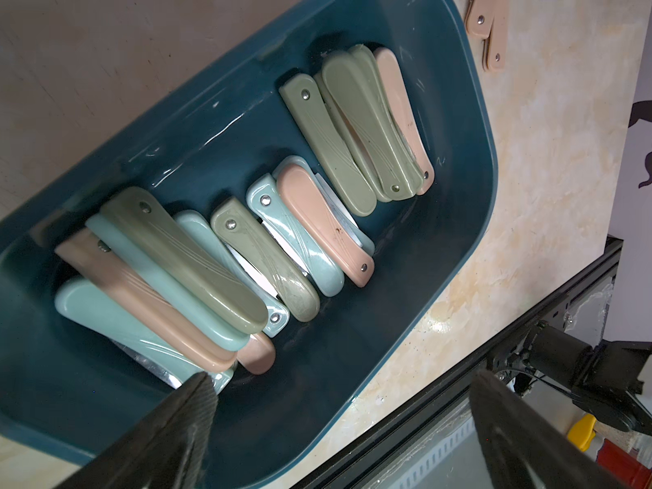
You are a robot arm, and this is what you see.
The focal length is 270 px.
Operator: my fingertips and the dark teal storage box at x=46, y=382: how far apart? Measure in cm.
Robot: ~11.1 centimetres
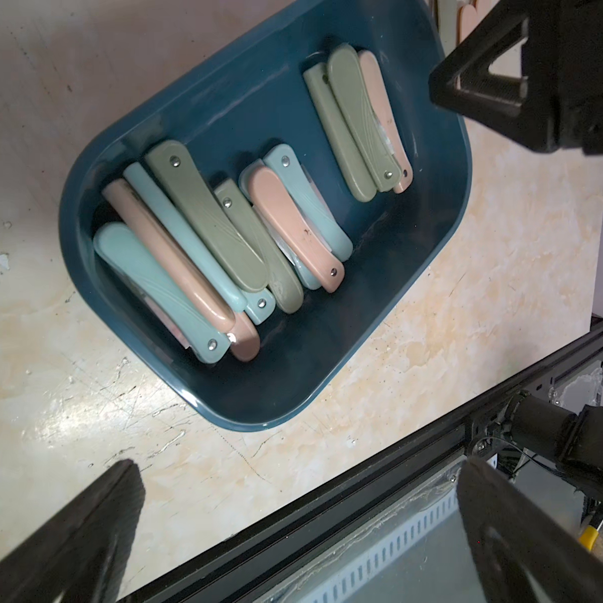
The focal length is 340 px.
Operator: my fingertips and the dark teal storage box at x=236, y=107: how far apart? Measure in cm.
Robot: ~20.2 centimetres
